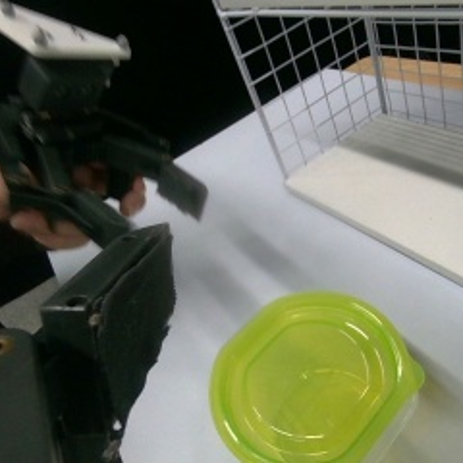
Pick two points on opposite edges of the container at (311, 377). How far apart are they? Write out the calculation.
True size ≈ 11.0 cm
Edges: (213, 377), (423, 377)
Size in pixels = 423 - 213 = 210 px
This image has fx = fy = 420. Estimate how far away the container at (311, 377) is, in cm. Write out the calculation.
Depth = focal length * true size / size in pixels = 420 * 11.0 / 210 = 22.0 cm
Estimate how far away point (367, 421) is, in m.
0.18
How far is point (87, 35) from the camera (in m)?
0.25
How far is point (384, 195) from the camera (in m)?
0.38
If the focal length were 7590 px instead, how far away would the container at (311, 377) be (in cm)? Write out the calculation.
Depth = focal length * true size / size in pixels = 7590 * 11.0 / 210 = 397.6 cm
